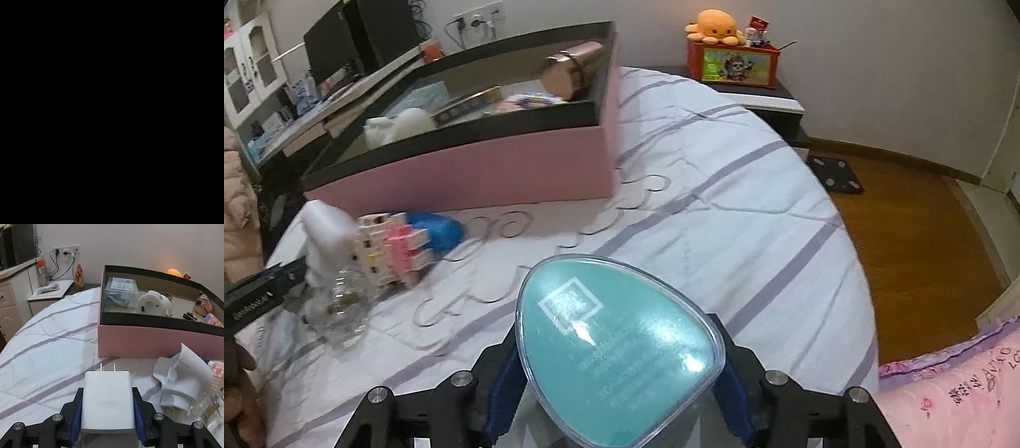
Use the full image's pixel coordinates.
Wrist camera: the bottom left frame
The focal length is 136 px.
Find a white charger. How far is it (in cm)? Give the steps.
Location: (107, 400)
Endpoints: (82, 401), (133, 401)
Apparent size = 133 − 82 = 51 px
Physical size ≈ 3.6 cm
Distance from the camera = focal length × physical size ÷ apparent size = 136 × 3.6 ÷ 51 = 9.6 cm
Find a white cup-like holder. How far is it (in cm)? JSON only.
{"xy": [182, 382], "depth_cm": 10.2}
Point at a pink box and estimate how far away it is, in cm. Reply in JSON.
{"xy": [171, 341], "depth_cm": 14.1}
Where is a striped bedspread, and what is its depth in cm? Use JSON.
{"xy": [39, 370], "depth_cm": 14.0}
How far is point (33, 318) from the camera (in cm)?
21.6
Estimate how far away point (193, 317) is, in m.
0.216
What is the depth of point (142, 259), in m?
0.956
